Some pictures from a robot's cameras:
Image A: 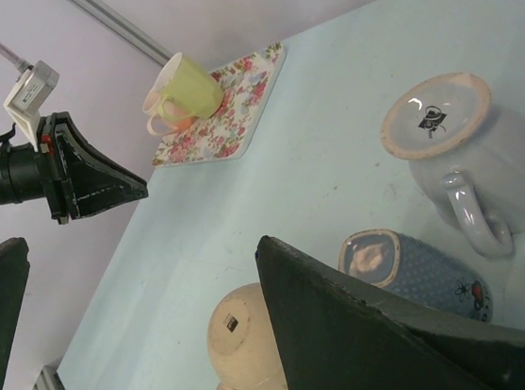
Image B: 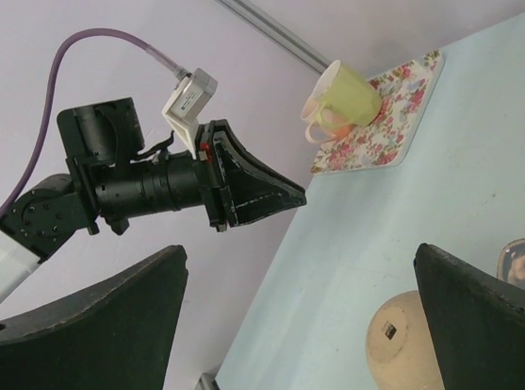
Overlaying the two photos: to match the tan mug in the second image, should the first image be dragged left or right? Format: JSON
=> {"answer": "right"}
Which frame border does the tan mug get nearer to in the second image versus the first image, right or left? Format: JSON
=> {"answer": "right"}
